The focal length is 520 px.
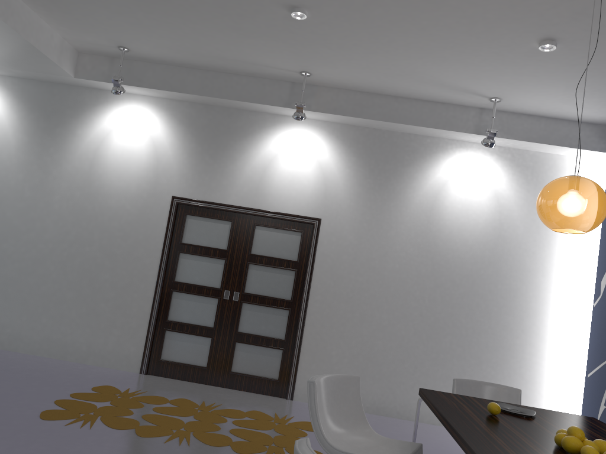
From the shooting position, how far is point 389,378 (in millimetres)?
5813

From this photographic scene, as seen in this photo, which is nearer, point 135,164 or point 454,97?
point 454,97

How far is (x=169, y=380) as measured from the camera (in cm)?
583

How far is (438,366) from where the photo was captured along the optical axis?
580cm

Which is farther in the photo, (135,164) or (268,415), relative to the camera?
(135,164)

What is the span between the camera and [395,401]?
578cm

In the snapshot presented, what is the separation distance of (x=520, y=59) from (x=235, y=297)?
378 centimetres

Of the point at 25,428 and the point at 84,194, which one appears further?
the point at 84,194

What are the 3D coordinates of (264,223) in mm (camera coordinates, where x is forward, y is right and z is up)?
(6066, -441, 44)

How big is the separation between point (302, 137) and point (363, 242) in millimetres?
1414

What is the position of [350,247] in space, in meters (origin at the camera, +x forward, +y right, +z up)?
(5.97, 0.54, -0.23)

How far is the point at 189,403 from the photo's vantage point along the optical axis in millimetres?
5049

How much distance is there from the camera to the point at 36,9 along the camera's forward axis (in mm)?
5035

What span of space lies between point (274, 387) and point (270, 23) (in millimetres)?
3802

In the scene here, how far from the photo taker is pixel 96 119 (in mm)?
6263

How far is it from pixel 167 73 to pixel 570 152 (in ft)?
15.1

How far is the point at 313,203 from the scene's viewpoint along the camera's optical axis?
6.04 metres

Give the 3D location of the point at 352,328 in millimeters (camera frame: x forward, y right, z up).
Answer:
(5885, 554, -1138)

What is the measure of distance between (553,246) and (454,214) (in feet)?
3.77

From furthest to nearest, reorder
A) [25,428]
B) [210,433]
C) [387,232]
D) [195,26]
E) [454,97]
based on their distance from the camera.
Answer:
[387,232] > [454,97] > [195,26] > [210,433] > [25,428]

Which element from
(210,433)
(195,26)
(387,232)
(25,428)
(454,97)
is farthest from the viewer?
(387,232)

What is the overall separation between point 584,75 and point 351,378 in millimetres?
3382

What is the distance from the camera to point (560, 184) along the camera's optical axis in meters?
2.81
